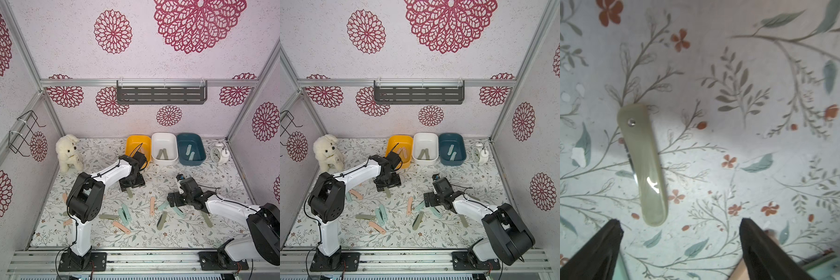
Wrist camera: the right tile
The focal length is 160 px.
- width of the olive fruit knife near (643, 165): 2 cm
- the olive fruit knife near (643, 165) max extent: 11 cm
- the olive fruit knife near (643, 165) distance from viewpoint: 13 cm
